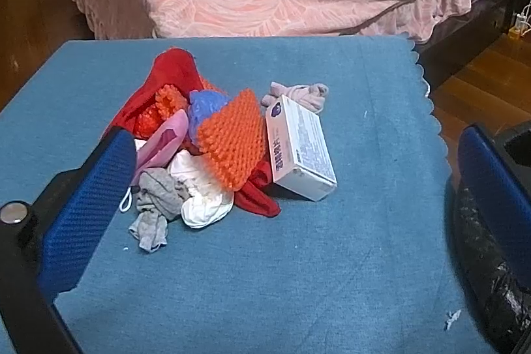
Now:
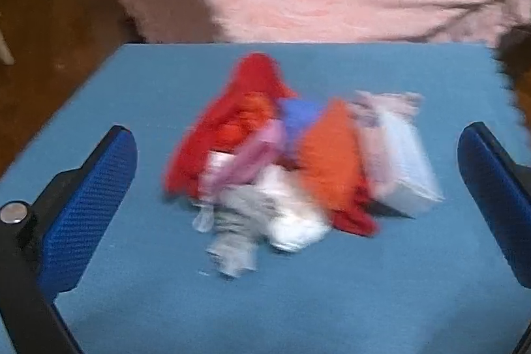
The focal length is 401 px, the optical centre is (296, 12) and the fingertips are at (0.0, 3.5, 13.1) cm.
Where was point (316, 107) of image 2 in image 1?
[225, 98]
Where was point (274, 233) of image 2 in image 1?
[185, 212]
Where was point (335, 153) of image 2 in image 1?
[238, 140]
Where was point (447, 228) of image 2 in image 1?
[343, 211]
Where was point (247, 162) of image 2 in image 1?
[157, 148]
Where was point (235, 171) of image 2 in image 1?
[149, 156]
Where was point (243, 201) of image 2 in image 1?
[157, 183]
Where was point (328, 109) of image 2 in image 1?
[235, 100]
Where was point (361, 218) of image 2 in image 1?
[263, 200]
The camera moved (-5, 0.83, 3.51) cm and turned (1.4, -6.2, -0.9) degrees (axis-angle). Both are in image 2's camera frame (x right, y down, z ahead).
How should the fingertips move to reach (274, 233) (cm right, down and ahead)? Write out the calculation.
In image 1: (185, 212)
Lens distortion: too large to triangulate
Depth: about 28.3 cm
Right of the camera: about -1.7 cm
Down from the camera: about 17.5 cm
From the fingertips = (right, down, depth) - fingertips = (-1.7, 17.5, 28.3) - (0.0, 3.5, 13.1) = (-1.7, 14.0, 15.2) cm
If I closed now, would that point be between the fingertips? no
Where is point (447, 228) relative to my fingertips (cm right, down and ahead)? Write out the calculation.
In image 1: (343, 211)
Lens distortion: too large to triangulate
Depth: about 29.3 cm
Right of the camera: about 13.1 cm
Down from the camera: about 18.8 cm
From the fingertips = (right, down, depth) - fingertips = (13.1, 18.8, 29.3) - (0.0, 3.5, 13.1) = (13.1, 15.3, 16.2) cm
If I closed now, would that point be between the fingertips? no
